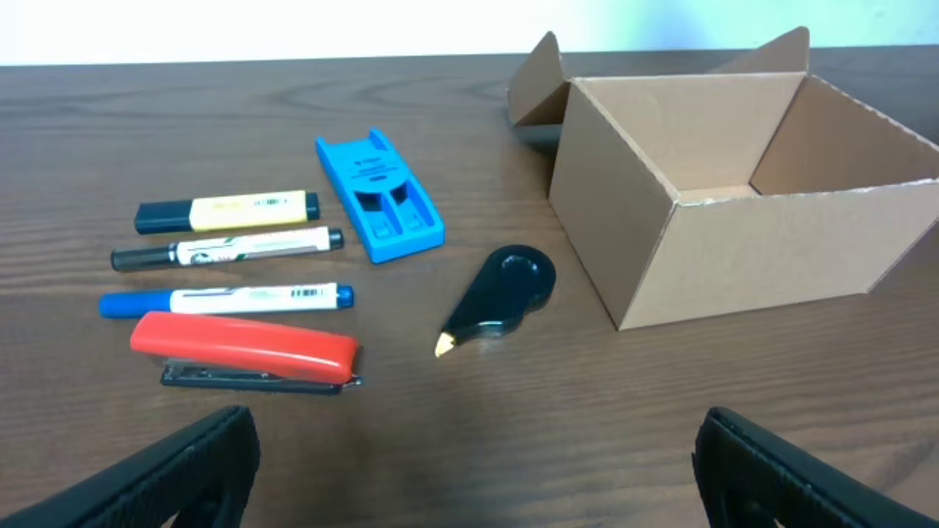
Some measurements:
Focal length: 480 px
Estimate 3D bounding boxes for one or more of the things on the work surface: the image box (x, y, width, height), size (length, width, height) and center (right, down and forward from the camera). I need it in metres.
- red stapler: [131, 311, 230, 84]; [0.104, 0.022, 0.037]; [-0.108, 0.048, 0.240] m
- black teardrop-shaped object: [436, 245, 120, 111]; [0.087, 0.043, 0.018]; [0.019, 0.026, 0.287] m

